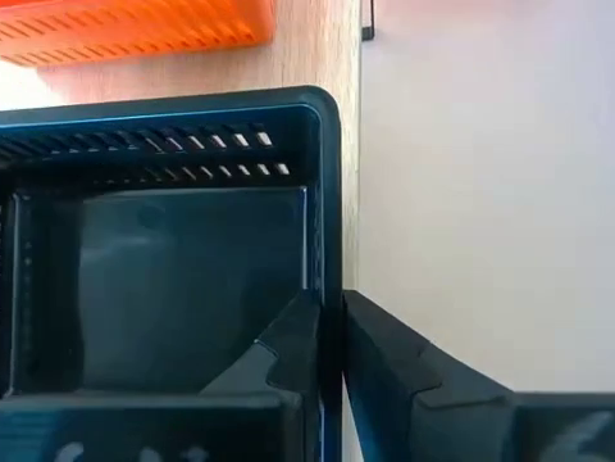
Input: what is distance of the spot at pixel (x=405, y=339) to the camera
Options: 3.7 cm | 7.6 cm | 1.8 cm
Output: 7.6 cm
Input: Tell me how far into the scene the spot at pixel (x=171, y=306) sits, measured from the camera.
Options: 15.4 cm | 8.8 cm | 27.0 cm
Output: 15.4 cm
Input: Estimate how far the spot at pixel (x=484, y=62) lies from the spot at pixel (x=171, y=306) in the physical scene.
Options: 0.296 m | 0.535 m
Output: 0.296 m
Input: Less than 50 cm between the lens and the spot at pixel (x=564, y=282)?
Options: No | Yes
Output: Yes
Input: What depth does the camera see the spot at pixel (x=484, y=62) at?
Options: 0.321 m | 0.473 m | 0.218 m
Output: 0.321 m
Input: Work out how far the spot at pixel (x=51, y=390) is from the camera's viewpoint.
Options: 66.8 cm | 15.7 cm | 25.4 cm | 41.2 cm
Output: 15.7 cm
